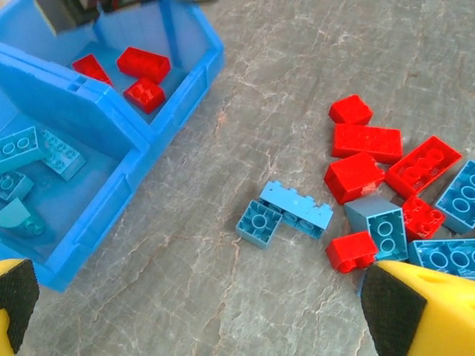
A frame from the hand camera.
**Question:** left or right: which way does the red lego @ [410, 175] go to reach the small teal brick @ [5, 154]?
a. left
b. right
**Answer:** a

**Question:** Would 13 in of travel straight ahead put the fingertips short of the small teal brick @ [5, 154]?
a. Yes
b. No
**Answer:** b

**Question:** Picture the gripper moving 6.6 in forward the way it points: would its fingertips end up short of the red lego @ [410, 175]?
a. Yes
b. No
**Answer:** a

